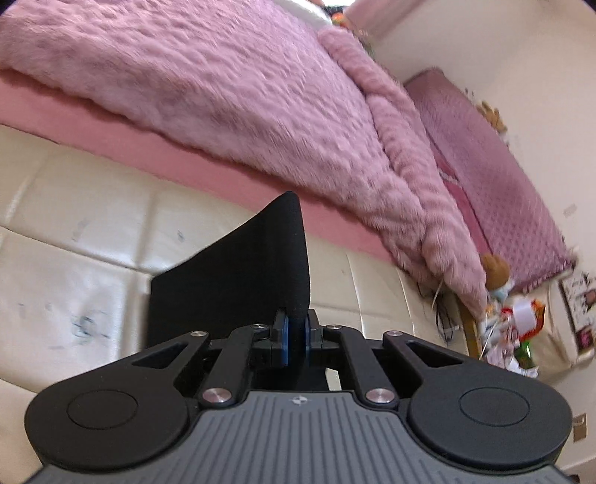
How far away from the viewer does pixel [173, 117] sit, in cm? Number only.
37.5

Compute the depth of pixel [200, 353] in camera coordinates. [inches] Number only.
3.3

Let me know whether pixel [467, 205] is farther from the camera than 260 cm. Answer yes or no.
no

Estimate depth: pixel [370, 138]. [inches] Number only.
35.9

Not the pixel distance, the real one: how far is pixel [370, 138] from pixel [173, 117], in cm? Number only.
72.5

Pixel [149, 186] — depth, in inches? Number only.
14.1

